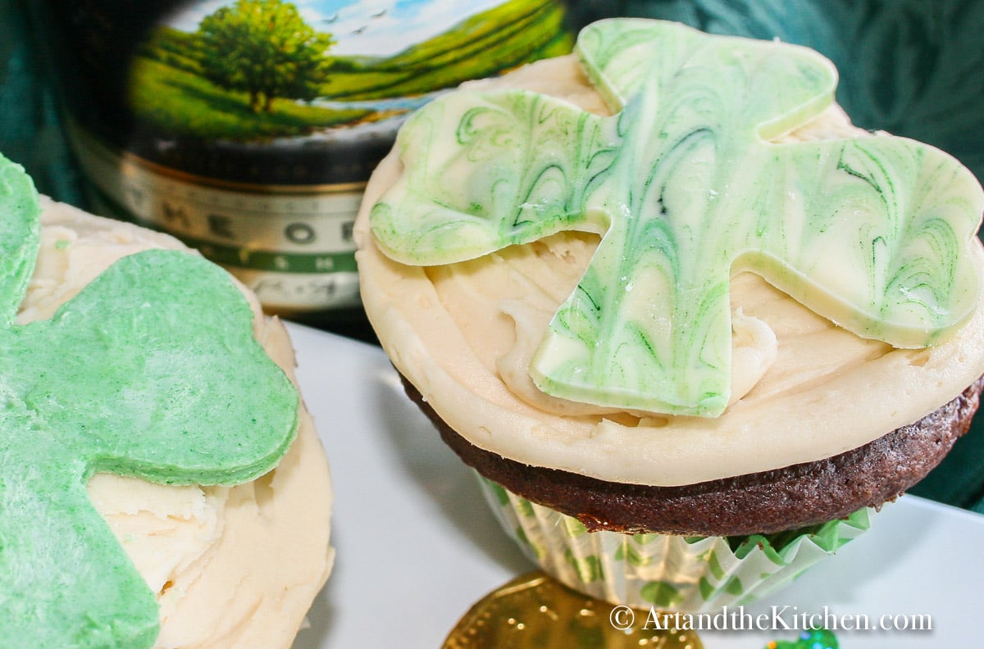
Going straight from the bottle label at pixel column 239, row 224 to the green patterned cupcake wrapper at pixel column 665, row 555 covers 9.2 centimetres.
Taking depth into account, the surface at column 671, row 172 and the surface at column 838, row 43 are 8.5 centimetres apart.
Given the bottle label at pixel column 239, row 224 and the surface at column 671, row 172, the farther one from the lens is the bottle label at pixel column 239, row 224.
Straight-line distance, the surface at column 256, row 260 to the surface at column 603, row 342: 9.1 centimetres.
